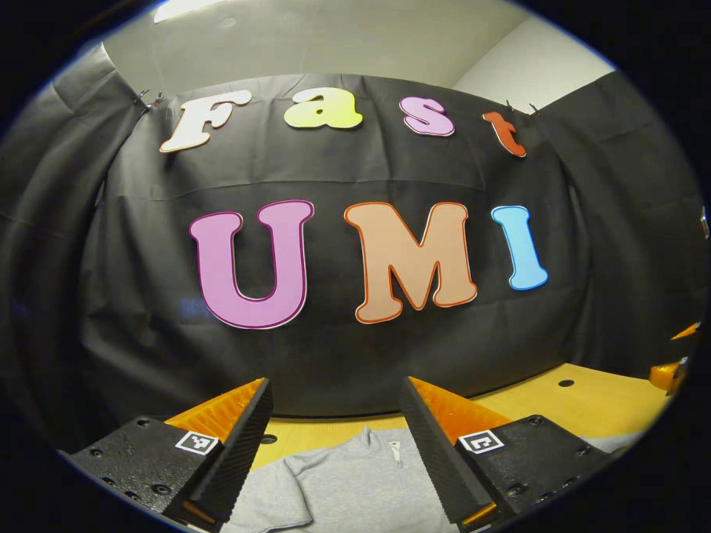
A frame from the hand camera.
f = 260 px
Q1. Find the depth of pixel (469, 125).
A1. approximately 69cm

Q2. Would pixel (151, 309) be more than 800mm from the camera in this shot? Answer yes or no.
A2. no

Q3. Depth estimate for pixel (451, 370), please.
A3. approximately 57cm

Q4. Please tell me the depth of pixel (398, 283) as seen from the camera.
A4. approximately 58cm

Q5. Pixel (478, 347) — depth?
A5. approximately 57cm

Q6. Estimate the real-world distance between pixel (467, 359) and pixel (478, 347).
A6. approximately 5cm

